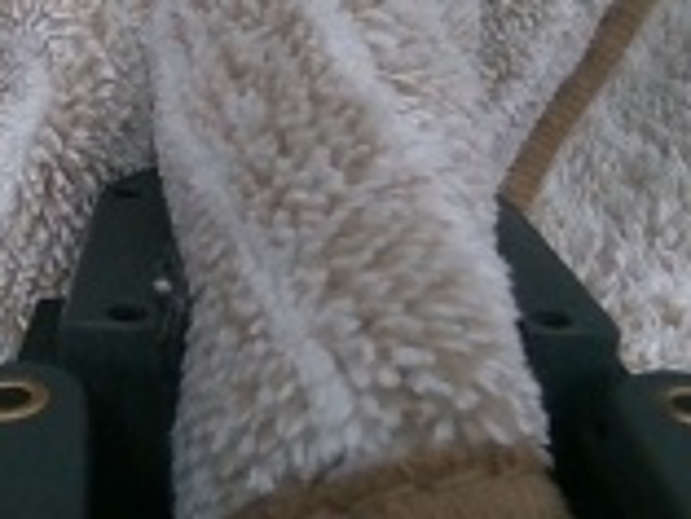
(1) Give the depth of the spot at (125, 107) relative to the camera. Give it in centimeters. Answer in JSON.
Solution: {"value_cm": 9.3}
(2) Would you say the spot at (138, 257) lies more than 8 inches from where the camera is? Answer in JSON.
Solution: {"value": false}
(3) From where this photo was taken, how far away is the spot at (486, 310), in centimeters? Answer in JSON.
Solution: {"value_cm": 7.3}
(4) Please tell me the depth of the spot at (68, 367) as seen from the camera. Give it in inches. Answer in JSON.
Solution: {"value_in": 2.9}
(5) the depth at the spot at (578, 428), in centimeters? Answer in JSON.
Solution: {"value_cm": 7.6}
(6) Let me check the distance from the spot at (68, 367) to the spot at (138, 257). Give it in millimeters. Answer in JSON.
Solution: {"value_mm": 13}
